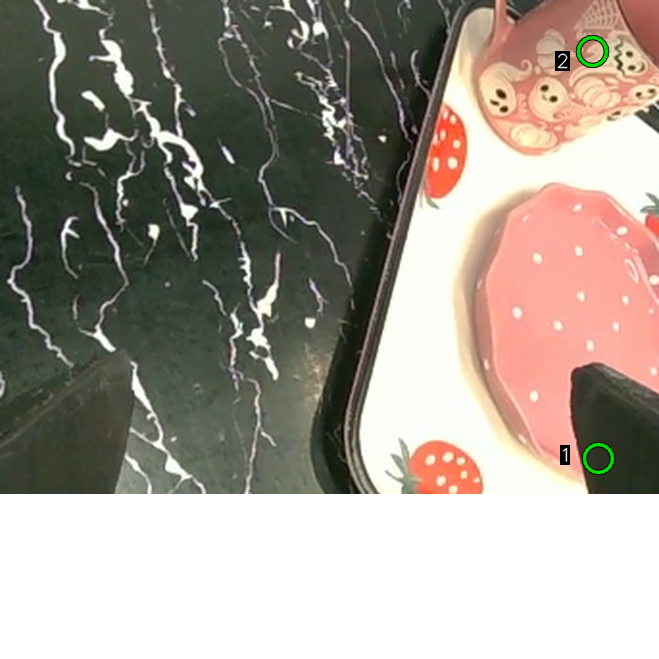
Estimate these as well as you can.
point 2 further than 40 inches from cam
No.
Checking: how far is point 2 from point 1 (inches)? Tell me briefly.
A string stretched from point 2 to point 1 would measure 13.0 inches.
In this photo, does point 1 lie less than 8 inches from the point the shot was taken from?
Yes.
